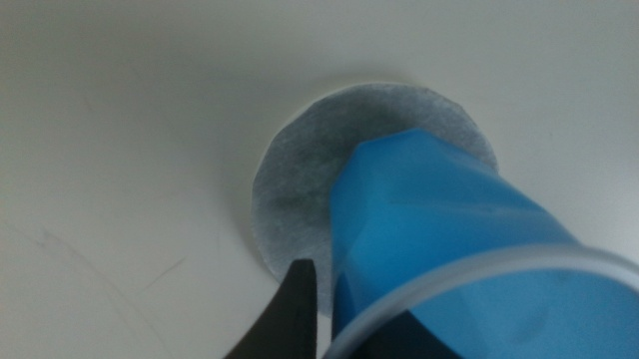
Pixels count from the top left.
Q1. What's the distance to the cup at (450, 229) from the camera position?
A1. 15.2 cm.

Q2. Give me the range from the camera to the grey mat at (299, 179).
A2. 15.7 cm.

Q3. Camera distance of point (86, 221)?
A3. 15.6 cm.

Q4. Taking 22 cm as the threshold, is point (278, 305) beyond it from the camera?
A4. No.

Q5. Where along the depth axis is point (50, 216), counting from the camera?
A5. 15.5 cm.

